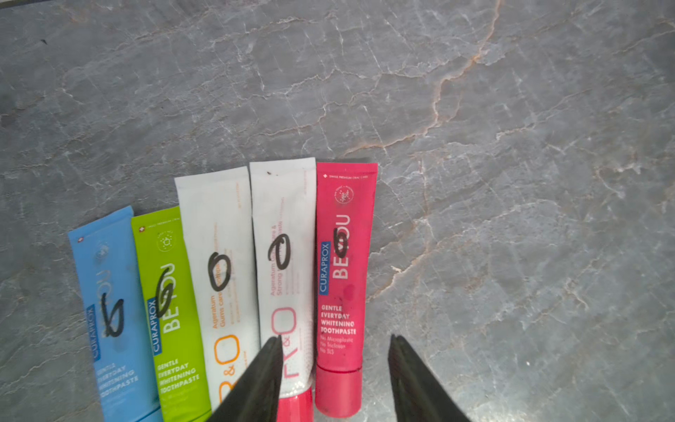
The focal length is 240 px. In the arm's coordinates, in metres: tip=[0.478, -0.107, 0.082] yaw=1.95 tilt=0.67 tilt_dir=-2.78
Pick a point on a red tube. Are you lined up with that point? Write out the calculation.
Red tube: at (345, 263)
Spot straight below the gripper: (334, 318)
Gap right in the image ≈ 0.007 m
Gap up in the image ≈ 0.032 m
Image right, in the arm's axes = (cos(yaw), sin(yaw)) = (cos(1.95), sin(1.95)) = (-0.370, 0.929)
Image up, in the arm's axes = (-sin(yaw), cos(yaw)) = (-0.929, -0.370)
Move = gap right * image right + gap up * image up = 0.007 * (-0.370, 0.929) + 0.032 * (-0.929, -0.370) = (-0.032, -0.005) m
Goal = tip + move = (0.478, -0.107) + (-0.032, -0.005) = (0.446, -0.112) m
Length of the move = sqrt((-0.032)^2 + (-0.005)^2) = 0.032 m
Lined up (within 0.02 m)? 0.032 >= 0.02, so no
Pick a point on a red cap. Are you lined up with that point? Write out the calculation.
Red cap: at (296, 408)
Spot straight below the gripper: (334, 318)
Gap right in the image ≈ -0.021 m
Gap up in the image ≈ -0.044 m
Image right, in the arm's axes = (cos(yaw), sin(yaw)) = (cos(1.95), sin(1.95)) = (-0.370, 0.929)
Image up, in the arm's axes = (-sin(yaw), cos(yaw)) = (-0.929, -0.370)
Move = gap right * image right + gap up * image up = -0.021 * (-0.370, 0.929) + (-0.044) * (-0.929, -0.370) = (0.049, -0.003) m
Goal = tip + move = (0.478, -0.107) + (0.049, -0.003) = (0.527, -0.110) m
Length of the move = sqrt(0.049^2 + (-0.003)^2) = 0.049 m
Lined up (within 0.02 m)? 0.049 >= 0.02, so no
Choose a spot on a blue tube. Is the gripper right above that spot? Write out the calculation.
Blue tube: at (109, 263)
Spot straight below the gripper: (334, 318)
Gap right in the image ≈ -0.153 m
Gap up in the image ≈ 0.032 m
Image right, in the arm's axes = (cos(yaw), sin(yaw)) = (cos(1.95), sin(1.95)) = (-0.370, 0.929)
Image up, in the arm's axes = (-sin(yaw), cos(yaw)) = (-0.929, -0.370)
Move = gap right * image right + gap up * image up = -0.153 * (-0.370, 0.929) + 0.032 * (-0.929, -0.370) = (0.027, -0.154) m
Goal = tip + move = (0.478, -0.107) + (0.027, -0.154) = (0.505, -0.261) m
Length of the move = sqrt(0.027^2 + (-0.154)^2) = 0.156 m
Lined up (within 0.02 m)? 0.156 >= 0.02, so no
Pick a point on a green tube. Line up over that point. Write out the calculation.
Green tube: at (172, 328)
Spot straight below the gripper: (334, 318)
Gap right in the image ≈ -0.100 m
Gap up in the image ≈ -0.006 m
Image right, in the arm's axes = (cos(yaw), sin(yaw)) = (cos(1.95), sin(1.95)) = (-0.370, 0.929)
Image up, in the arm's axes = (-sin(yaw), cos(yaw)) = (-0.929, -0.370)
Move = gap right * image right + gap up * image up = -0.100 * (-0.370, 0.929) + (-0.006) * (-0.929, -0.370) = (0.043, -0.091) m
Goal = tip + move = (0.478, -0.107) + (0.043, -0.091) = (0.521, -0.198) m
Length of the move = sqrt(0.043^2 + (-0.091)^2) = 0.101 m
Lined up before moving (within 0.02 m)? 0.101 >= 0.02, so no
